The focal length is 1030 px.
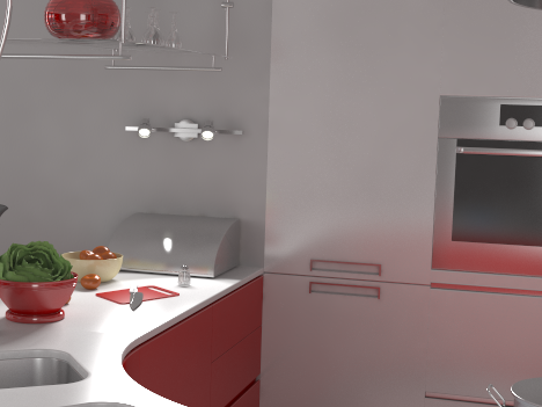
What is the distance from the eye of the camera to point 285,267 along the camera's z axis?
372cm

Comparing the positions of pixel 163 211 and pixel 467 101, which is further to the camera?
pixel 163 211

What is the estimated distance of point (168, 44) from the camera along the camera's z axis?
3442 millimetres

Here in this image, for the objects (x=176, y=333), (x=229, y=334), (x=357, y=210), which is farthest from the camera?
(x=357, y=210)

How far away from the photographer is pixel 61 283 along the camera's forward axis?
2.68 meters

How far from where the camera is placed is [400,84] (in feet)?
11.7

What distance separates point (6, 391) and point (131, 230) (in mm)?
1600

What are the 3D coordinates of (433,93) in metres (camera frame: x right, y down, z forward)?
(0.55, -0.37, 3.54)

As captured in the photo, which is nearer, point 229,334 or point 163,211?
point 229,334

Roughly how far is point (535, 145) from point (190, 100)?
1.22 meters

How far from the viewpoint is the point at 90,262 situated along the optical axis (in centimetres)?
325

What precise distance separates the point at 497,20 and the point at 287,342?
1.34 m

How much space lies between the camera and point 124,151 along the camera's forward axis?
3.84m

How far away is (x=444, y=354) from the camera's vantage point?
3.60m

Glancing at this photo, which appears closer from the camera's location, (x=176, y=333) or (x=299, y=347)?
(x=176, y=333)

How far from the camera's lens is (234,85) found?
146 inches

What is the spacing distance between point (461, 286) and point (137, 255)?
1.13 meters

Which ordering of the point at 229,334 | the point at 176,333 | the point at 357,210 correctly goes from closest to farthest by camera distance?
the point at 176,333
the point at 229,334
the point at 357,210

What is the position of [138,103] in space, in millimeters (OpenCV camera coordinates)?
(-495, -371, 3811)

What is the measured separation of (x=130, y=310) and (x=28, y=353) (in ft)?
1.74

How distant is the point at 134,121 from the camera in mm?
3821

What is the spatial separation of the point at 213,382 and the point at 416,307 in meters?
0.82

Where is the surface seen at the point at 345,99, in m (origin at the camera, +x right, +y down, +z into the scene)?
(0.26, -0.36, 3.62)
